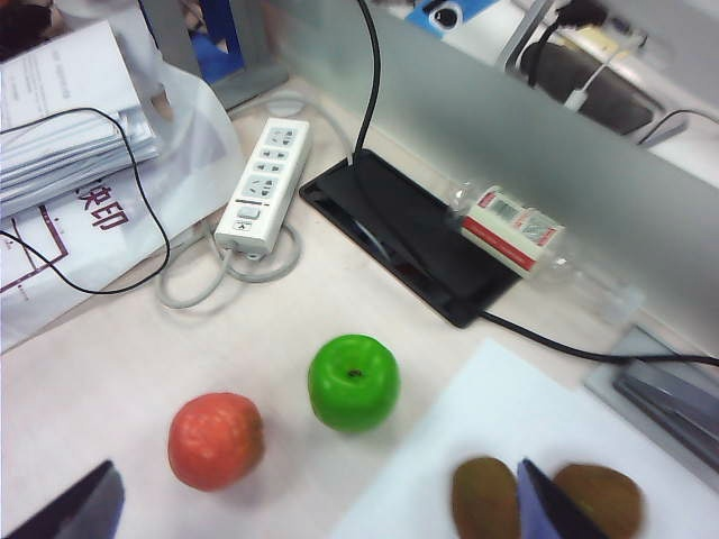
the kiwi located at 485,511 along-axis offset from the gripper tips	165mm
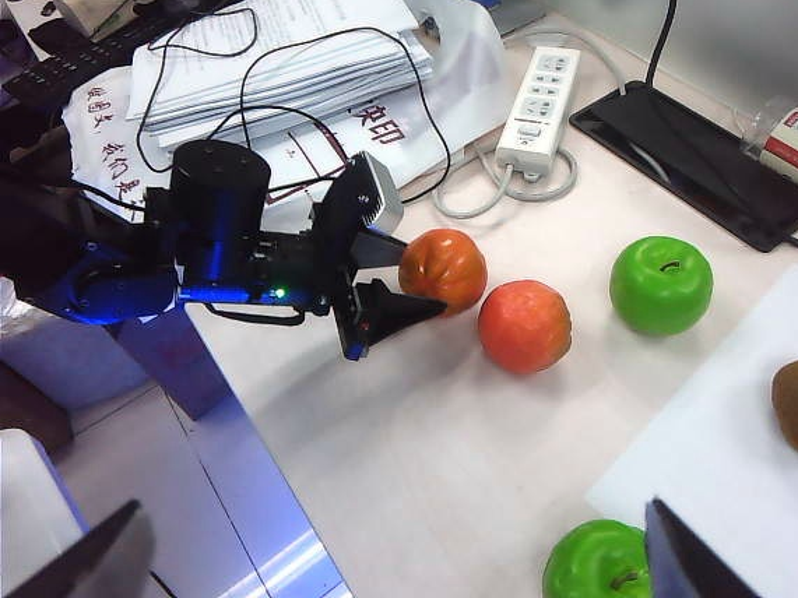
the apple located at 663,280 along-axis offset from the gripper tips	355mm
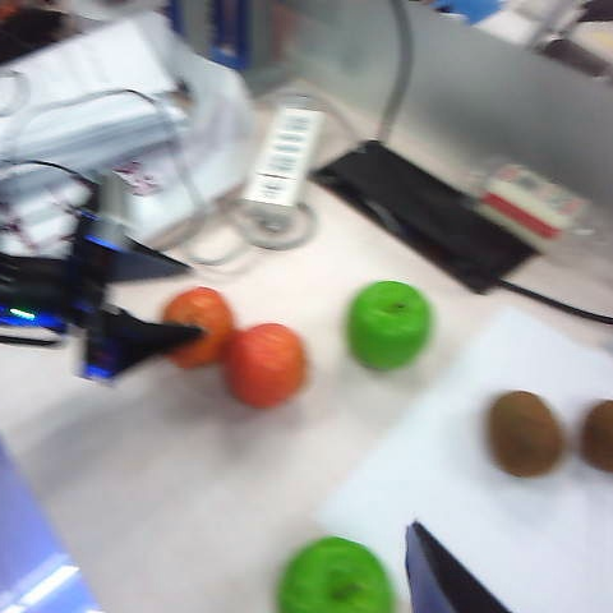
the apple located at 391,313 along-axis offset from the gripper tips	368mm
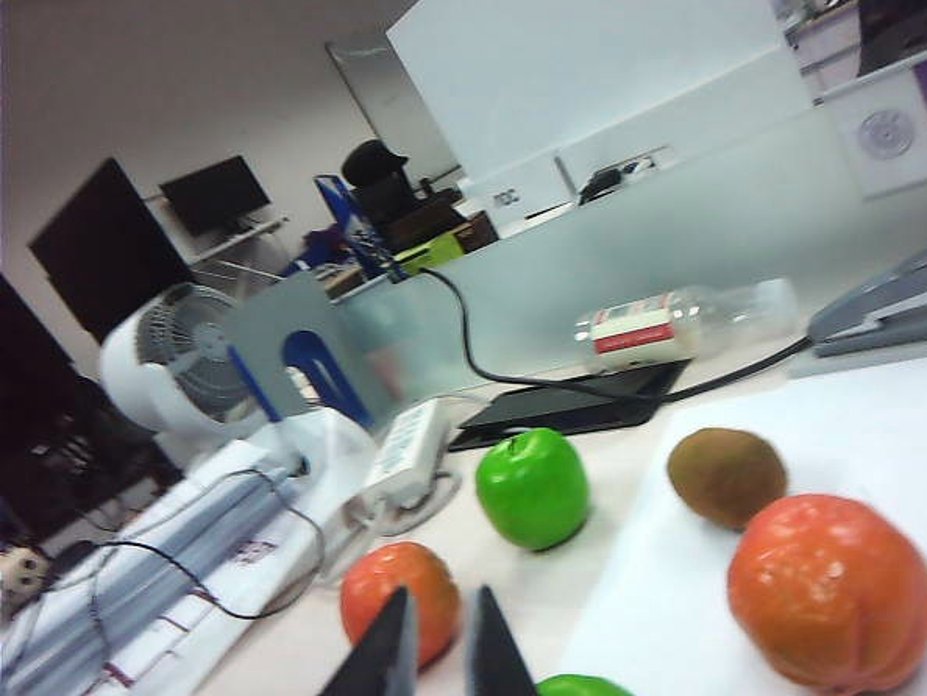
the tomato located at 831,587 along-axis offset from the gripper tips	111mm
